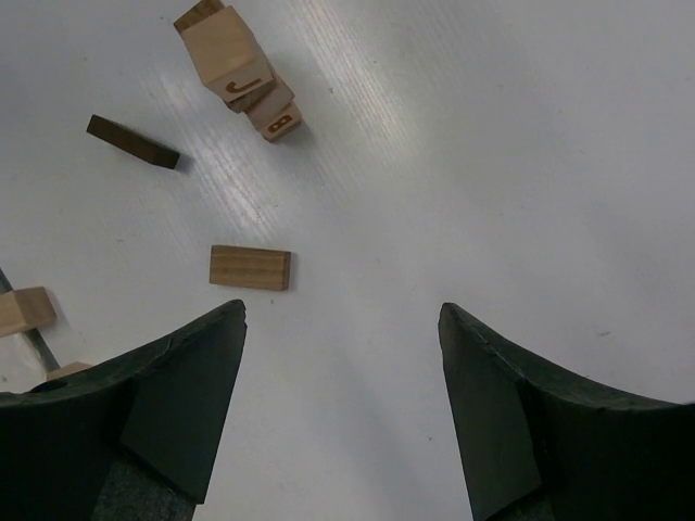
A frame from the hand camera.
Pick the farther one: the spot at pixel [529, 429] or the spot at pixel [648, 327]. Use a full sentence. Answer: Comparing the spot at pixel [529, 429] with the spot at pixel [648, 327], the object at greater depth is the spot at pixel [648, 327].
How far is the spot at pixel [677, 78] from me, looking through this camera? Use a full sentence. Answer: From the lens, the spot at pixel [677, 78] is about 0.293m away.
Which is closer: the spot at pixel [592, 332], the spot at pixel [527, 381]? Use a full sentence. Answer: From the camera's viewpoint, the closer of the spot at pixel [592, 332] and the spot at pixel [527, 381] is the spot at pixel [527, 381].
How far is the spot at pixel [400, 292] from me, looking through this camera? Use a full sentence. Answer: From the viewpoint of this photo, the spot at pixel [400, 292] is 0.327m away.
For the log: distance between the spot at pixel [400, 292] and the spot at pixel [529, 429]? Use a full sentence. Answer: The distance from the spot at pixel [400, 292] to the spot at pixel [529, 429] is 0.256m.
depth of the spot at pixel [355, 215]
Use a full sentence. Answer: From where the picture was taken, the spot at pixel [355, 215] is about 0.326m away.
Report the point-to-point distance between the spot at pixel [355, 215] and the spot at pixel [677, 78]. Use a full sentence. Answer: As the crow flies, the spot at pixel [355, 215] to the spot at pixel [677, 78] is 0.243m.
